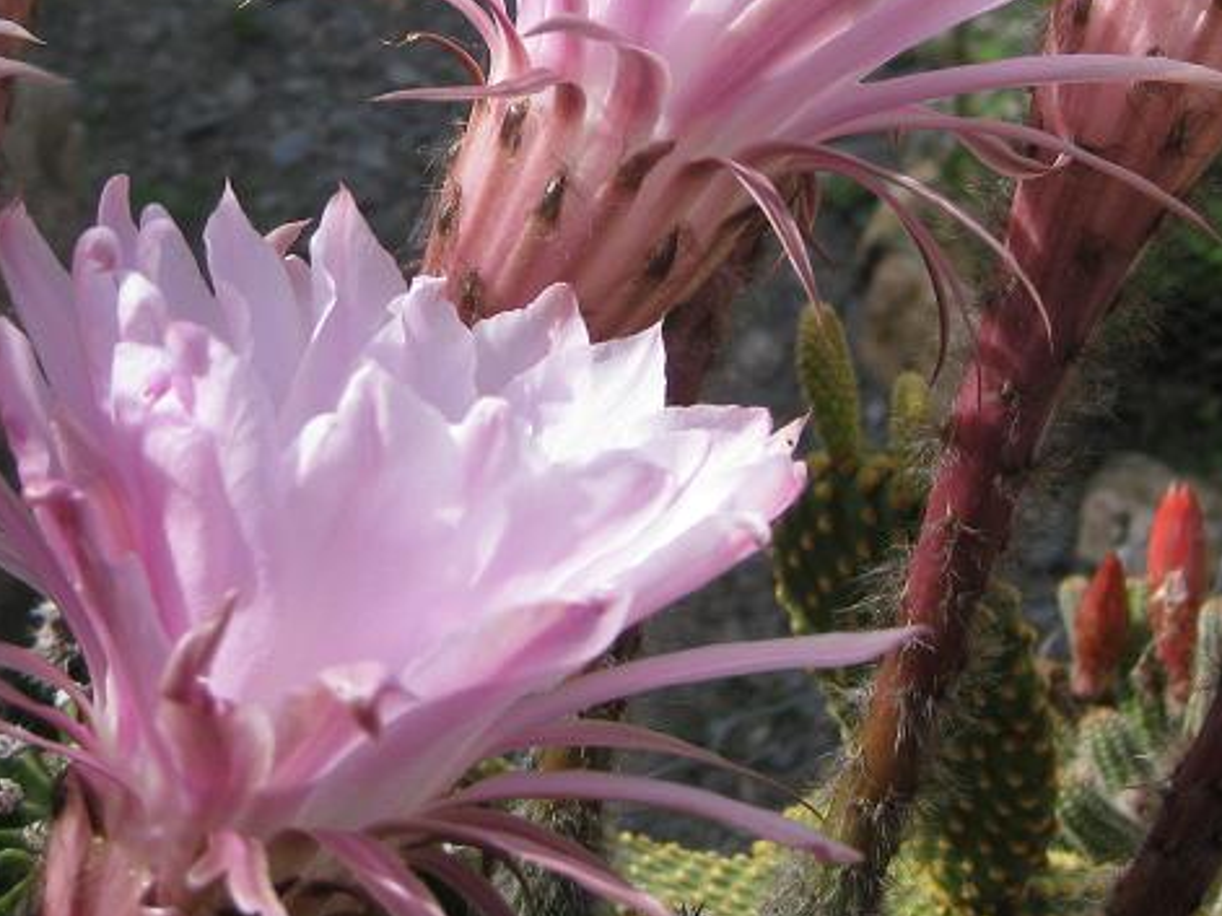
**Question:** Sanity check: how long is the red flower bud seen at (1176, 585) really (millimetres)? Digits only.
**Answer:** 43

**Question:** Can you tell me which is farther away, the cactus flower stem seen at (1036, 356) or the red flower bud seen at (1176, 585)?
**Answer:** red flower bud

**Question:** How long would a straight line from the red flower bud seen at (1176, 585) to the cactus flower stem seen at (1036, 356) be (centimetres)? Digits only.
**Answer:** 27.8

